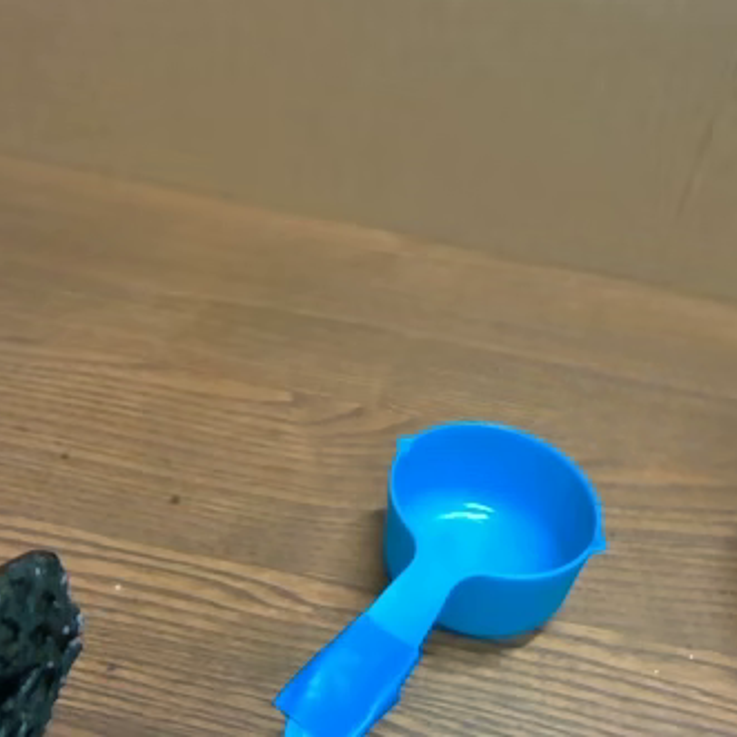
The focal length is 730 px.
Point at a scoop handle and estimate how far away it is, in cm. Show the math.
Pixel: (335, 700)
Opposite edges: (345, 631), (400, 686)
Apparent span = sqrt((400 - 345)^2 + (686 - 631)^2) = 78 px
Real span: about 2.3 cm
Distance = focal length * real span / apparent span = 730 * 2.3 / 78 = 21.5 cm
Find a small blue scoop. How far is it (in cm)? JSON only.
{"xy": [495, 537], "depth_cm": 32.3}
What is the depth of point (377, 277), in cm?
54.2
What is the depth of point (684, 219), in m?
0.599
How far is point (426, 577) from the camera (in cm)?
25.0
